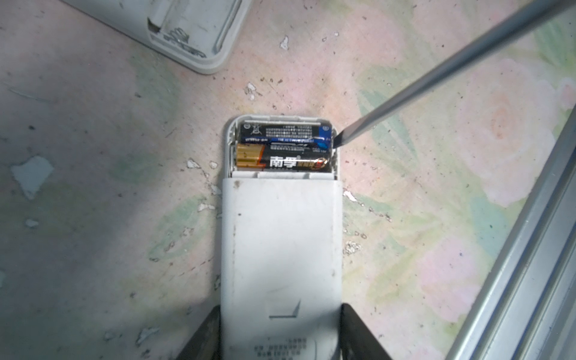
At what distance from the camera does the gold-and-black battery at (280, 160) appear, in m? 0.091
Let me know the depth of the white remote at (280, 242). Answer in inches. 3.3
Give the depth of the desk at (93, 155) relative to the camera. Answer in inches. 3.5
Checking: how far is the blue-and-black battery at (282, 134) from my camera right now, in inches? 3.6
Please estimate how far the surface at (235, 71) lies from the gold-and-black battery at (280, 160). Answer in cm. 5.1
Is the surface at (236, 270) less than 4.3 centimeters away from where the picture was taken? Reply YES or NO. NO
